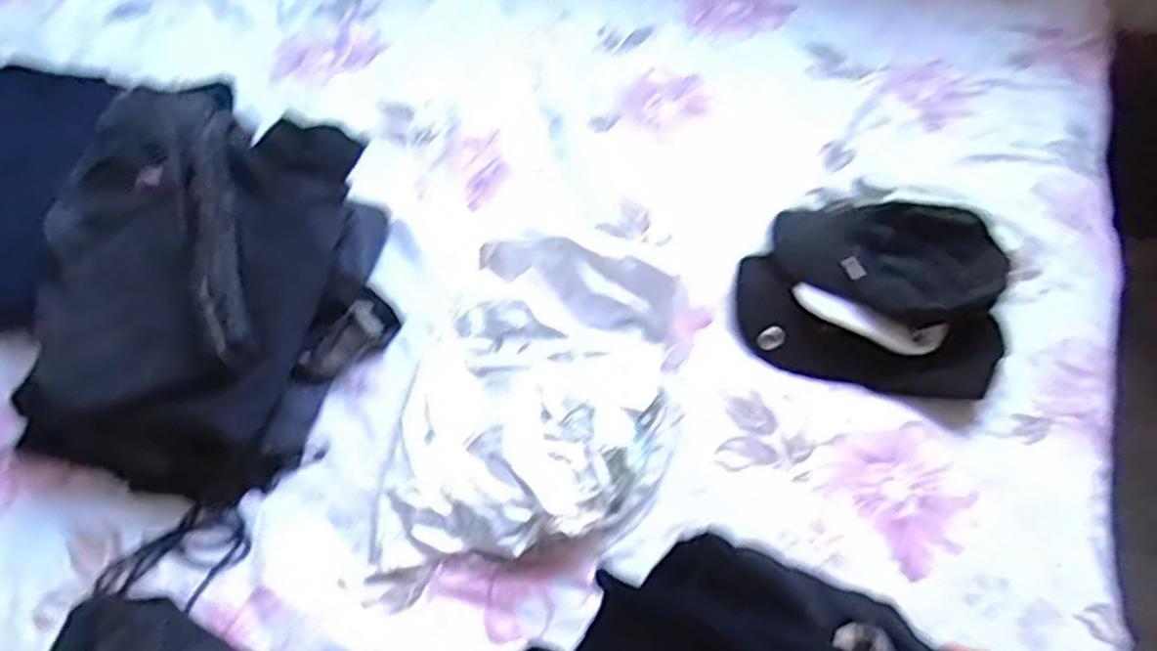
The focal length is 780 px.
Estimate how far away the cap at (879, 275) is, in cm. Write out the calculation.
Edge pixels: (735, 286), (1006, 286)
Physical size ≈ 29.1 cm
Apparent size = 1006 - 735 = 271 px
Distance = focal length * physical size / apparent size = 780 * 29.1 / 271 = 83.8 cm
